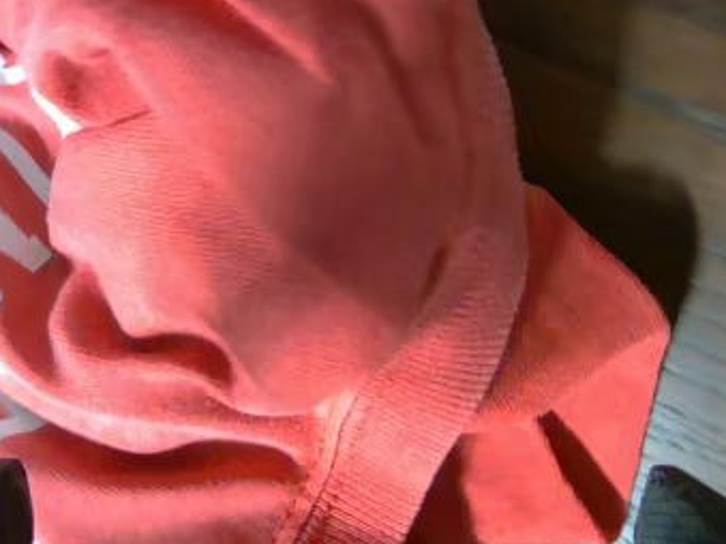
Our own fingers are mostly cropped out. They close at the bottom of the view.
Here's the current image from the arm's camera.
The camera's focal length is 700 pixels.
(1) What translation, sideways and vertical only, points the jaws at the orange cloth at (300, 345), in cm?
Solution: left by 0.5, up by 2.0
(2) how far forward must the claw go to be level with the orange cloth at (300, 345)
I need it in cm.
Solution: 1.2
